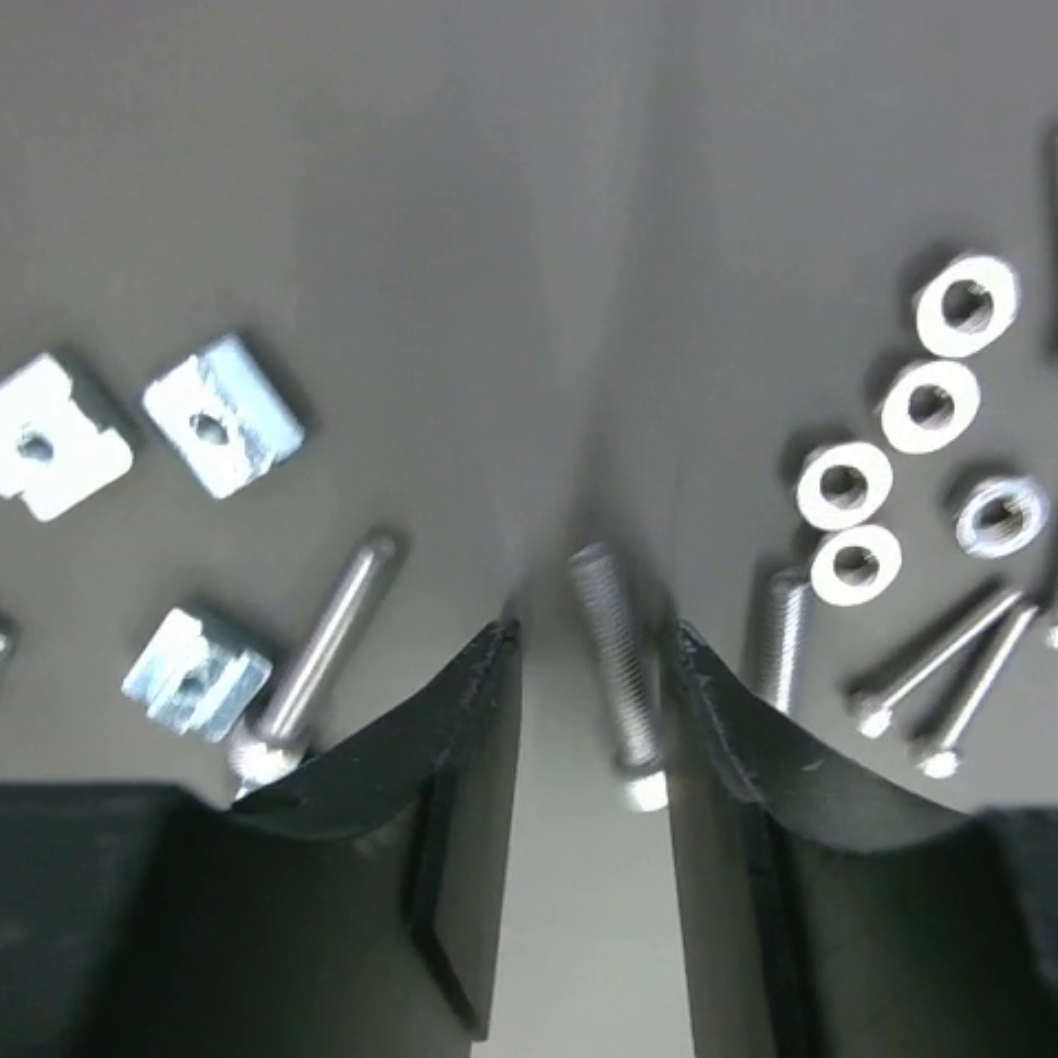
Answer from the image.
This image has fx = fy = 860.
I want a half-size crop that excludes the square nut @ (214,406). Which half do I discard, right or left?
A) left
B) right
A) left
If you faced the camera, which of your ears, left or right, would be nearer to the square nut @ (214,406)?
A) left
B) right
B) right
